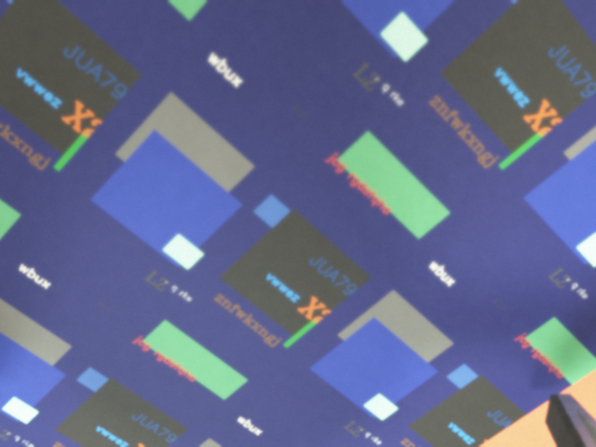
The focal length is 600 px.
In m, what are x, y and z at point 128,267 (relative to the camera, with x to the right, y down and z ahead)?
(-0.031, 0.008, 0.111)

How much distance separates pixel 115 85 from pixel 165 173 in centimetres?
1.6

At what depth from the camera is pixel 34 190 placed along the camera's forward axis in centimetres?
10.4

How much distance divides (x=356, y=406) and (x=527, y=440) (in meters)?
0.049

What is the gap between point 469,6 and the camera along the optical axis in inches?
3.51

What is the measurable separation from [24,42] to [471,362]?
3.88 inches

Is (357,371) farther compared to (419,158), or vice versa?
(357,371)

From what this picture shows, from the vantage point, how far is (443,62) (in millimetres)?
93

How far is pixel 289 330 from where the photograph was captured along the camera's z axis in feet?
0.382

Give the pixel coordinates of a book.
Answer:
(297, 215)

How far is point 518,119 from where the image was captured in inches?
3.81

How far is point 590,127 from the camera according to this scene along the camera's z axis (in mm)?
97

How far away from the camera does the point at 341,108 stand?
9.7cm

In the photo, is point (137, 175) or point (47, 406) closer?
point (137, 175)

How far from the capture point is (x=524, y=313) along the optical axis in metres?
0.114

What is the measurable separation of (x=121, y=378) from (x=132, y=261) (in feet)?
0.092

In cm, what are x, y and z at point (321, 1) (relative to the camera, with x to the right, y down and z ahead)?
(0.4, -3.3, 8.9)
